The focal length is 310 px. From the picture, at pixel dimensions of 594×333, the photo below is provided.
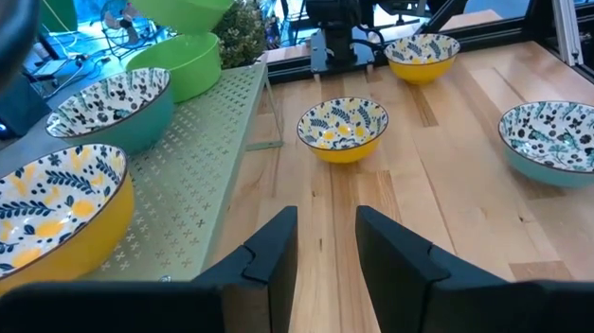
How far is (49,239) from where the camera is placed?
0.226 metres

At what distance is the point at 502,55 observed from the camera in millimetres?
554

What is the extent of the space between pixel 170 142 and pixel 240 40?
0.827 ft

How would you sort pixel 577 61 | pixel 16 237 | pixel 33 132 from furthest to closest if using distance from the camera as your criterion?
pixel 33 132 → pixel 577 61 → pixel 16 237

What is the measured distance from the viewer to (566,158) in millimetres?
348

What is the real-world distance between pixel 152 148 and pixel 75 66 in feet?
13.770

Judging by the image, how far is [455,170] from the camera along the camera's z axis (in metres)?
0.383

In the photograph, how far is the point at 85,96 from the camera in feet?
1.059

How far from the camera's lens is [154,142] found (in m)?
0.313

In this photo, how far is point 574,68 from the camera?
0.483m

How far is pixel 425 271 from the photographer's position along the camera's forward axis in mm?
61

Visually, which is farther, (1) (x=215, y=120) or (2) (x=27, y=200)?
(1) (x=215, y=120)

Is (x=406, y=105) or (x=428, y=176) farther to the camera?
(x=406, y=105)

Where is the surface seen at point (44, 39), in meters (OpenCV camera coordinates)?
(-2.918, -1.470, 3.552)

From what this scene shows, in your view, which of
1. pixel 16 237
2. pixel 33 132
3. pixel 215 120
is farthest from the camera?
pixel 33 132

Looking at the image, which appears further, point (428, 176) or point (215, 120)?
point (428, 176)

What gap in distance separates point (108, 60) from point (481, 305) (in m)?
4.271

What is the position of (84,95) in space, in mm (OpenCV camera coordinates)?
(-222, -75, 322)

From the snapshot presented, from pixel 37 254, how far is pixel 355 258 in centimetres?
27.1

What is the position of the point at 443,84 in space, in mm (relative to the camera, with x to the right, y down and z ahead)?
(253, -141, 523)

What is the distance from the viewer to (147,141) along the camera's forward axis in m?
0.298

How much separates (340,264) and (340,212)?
0.227 ft

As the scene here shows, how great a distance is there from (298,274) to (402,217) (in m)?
0.134
